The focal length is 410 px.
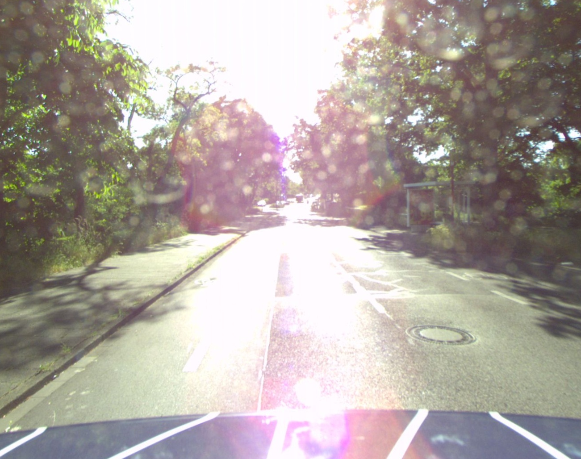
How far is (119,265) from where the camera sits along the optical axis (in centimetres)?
1076

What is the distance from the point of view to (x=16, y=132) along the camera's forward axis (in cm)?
1136

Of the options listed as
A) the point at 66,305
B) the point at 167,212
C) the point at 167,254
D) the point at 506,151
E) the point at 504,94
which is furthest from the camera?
the point at 506,151

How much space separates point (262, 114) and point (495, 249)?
37.9 meters

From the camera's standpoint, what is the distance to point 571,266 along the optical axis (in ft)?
32.5

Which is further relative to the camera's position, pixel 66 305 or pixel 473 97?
pixel 473 97

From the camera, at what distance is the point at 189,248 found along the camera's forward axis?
14680 millimetres

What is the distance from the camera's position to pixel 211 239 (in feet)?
61.0

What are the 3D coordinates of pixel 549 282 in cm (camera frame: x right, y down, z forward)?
(525, 106, 844)

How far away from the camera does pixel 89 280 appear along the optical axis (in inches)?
345

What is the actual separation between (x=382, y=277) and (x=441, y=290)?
1.57 metres

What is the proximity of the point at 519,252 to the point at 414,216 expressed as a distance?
8567mm

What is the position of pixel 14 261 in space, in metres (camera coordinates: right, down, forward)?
(-6.13, 0.69, 8.98)

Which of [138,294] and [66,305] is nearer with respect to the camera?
[66,305]

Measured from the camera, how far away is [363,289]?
791cm

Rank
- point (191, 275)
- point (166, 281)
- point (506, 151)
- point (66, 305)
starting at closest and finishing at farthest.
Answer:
point (66, 305)
point (166, 281)
point (191, 275)
point (506, 151)

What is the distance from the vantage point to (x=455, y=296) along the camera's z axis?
7289 millimetres

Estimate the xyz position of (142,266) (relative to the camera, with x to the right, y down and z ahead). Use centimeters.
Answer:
(-387, 95, 1059)

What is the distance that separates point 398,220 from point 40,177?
1900 centimetres

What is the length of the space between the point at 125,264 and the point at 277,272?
420 cm

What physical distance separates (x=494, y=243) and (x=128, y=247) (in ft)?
37.8

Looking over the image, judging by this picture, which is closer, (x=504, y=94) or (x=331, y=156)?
(x=504, y=94)

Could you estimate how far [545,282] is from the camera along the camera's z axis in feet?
27.6
